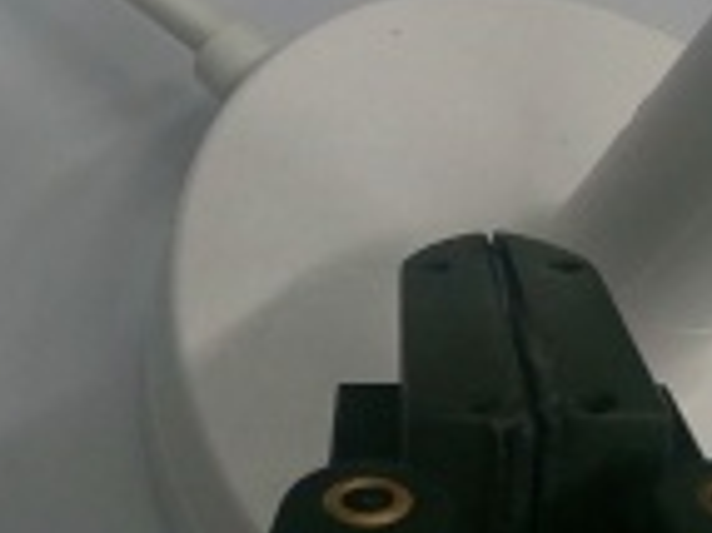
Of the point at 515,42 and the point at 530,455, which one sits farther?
the point at 515,42

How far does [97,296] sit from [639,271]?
0.076 metres

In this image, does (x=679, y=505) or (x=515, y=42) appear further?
(x=515, y=42)

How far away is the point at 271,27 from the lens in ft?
0.572

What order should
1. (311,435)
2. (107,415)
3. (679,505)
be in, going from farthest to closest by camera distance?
1. (107,415)
2. (311,435)
3. (679,505)

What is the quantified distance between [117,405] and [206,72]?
0.153ft

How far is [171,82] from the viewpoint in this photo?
163 millimetres

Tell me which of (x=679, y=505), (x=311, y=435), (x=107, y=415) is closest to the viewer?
(x=679, y=505)

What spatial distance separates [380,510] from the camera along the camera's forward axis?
0.230 feet

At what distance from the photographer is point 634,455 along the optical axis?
7.4 cm

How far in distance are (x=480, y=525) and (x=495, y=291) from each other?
2.2cm

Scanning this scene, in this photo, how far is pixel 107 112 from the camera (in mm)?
157

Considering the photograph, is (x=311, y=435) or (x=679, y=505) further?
(x=311, y=435)

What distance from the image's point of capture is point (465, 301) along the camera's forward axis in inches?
3.53

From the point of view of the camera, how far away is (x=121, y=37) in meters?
0.164

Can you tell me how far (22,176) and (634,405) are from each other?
100mm

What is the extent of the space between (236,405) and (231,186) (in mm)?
26

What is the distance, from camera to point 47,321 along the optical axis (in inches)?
5.44

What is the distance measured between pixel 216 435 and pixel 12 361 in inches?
1.61

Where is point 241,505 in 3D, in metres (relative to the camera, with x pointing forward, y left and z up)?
(0.098, 0.010, -0.022)

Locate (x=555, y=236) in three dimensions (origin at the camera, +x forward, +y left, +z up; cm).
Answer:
(11.3, -2.1, 0.3)

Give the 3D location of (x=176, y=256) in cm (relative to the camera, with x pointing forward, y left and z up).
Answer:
(11.5, 1.9, 0.1)

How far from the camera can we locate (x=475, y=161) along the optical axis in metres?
0.130
